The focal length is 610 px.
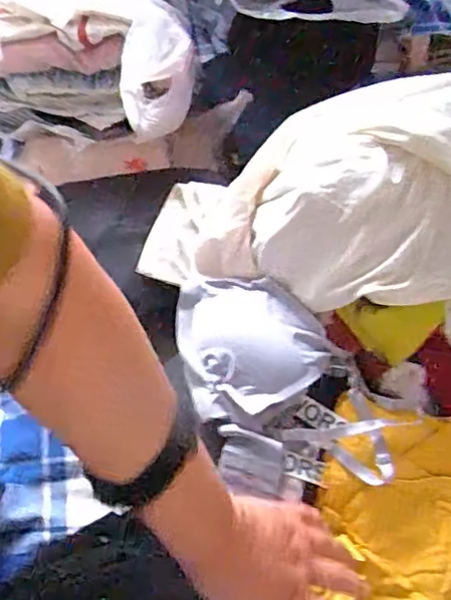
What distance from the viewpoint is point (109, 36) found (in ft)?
2.35

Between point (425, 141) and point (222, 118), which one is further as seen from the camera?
point (222, 118)

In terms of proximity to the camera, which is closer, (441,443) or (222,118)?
(441,443)

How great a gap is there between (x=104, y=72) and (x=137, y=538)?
20.79 inches

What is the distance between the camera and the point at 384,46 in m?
0.88

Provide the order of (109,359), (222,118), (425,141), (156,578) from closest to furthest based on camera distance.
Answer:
(109,359) → (425,141) → (156,578) → (222,118)

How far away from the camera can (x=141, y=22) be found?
668mm

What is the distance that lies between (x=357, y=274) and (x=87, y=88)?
42.0 centimetres

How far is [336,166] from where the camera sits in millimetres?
543

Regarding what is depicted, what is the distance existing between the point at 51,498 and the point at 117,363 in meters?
0.35

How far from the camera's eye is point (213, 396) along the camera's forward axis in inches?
22.57

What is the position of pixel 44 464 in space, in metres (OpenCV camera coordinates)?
(-0.184, 0.167, 0.637)

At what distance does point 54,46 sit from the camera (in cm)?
72.3

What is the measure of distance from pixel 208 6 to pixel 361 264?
565 mm

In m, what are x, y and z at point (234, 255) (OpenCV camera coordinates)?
(0.009, -0.046, 0.628)

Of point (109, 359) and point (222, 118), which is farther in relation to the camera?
point (222, 118)

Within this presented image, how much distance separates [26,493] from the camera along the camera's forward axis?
0.63m

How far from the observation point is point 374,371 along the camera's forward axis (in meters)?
0.61

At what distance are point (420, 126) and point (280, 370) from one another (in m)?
0.25

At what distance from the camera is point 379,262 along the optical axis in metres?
0.54

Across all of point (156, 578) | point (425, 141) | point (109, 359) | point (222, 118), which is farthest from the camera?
point (222, 118)

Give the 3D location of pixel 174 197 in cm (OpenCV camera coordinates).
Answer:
(-5.8, -11.8, 69.6)

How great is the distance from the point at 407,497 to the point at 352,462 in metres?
0.06
